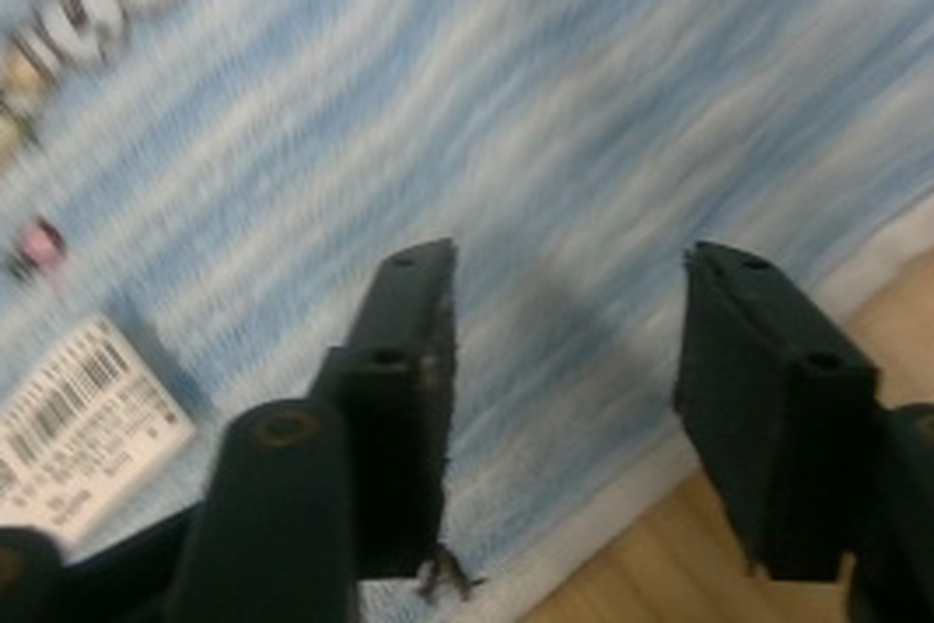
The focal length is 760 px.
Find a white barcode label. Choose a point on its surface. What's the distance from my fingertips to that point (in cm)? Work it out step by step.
Where the fingertips would meet: at (555, 316), depth ≈ 11.2 cm
White barcode label: at (71, 421), depth ≈ 13.0 cm
Forward = object depth - fingertip depth = 13.0 - 11.2 = 1.8 cm
Right of the fingertips ≈ -8.2 cm
Down from the fingertips ≈ 1.9 cm
Straight-line distance = √(forward² + right² + down²) = √(1.8² + (-8.2)² + 1.9²) = 8.6 cm
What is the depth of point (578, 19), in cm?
13.1
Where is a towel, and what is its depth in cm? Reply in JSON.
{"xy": [543, 64], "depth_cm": 13.1}
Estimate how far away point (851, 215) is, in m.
0.126
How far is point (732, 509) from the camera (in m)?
0.082
